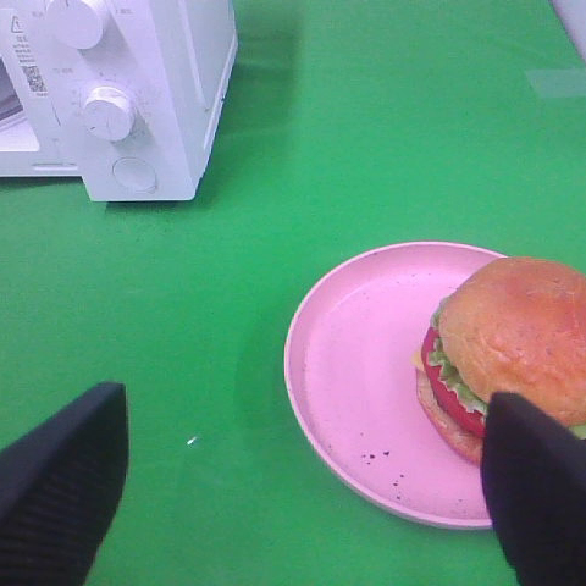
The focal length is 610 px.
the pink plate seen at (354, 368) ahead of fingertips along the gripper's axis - 10.3 inches
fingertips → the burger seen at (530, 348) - 8.5 inches
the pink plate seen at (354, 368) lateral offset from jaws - Right by 1.3 inches
